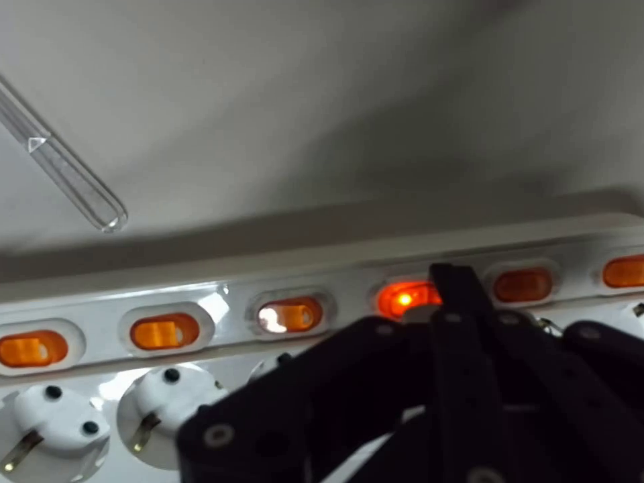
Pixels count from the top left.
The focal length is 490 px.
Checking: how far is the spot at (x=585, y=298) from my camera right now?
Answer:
0.172 m.
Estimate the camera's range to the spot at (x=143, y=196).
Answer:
0.194 m.
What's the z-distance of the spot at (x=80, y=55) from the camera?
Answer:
0.182 m.
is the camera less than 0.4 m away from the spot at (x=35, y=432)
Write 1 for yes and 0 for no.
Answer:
1
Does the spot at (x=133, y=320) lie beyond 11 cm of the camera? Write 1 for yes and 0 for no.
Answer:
1
